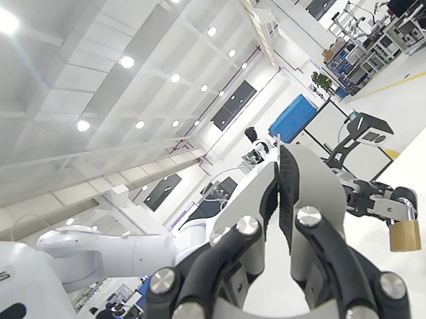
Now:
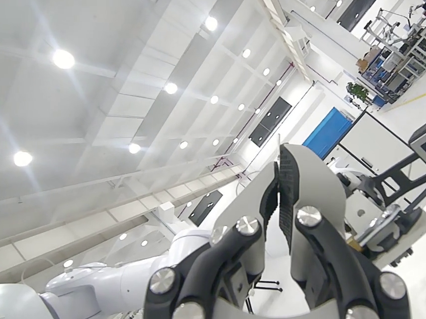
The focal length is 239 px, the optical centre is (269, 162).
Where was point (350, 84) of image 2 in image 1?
[315, 74]
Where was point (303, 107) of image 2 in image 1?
[267, 92]
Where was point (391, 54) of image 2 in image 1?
[355, 47]
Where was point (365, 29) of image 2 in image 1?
[333, 20]
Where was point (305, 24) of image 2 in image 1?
[274, 8]
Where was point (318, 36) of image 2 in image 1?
[287, 22]
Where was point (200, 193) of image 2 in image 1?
[157, 176]
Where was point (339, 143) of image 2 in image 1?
[304, 128]
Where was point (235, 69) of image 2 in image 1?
[202, 48]
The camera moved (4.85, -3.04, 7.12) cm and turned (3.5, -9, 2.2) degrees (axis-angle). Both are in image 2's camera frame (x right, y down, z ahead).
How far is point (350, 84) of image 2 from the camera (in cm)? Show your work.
Match in image 1: (315, 74)
Lens distortion: small
With the camera's turn undone = (315, 74) rotated by (-3.5, 9, -2.2) degrees = (351, 84)
Shift in x = 351 - 350 = 1 px, too small to triangulate
Depth by eye: about 604.3 cm
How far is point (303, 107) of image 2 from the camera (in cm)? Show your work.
Match in image 1: (267, 92)
Lens distortion: small
With the camera's turn undone = (267, 92) rotated by (-3.5, 9, -2.2) degrees = (302, 106)
Shift in x = 302 - 303 = -1 px, too small to triangulate
Depth by eye: about 655.5 cm
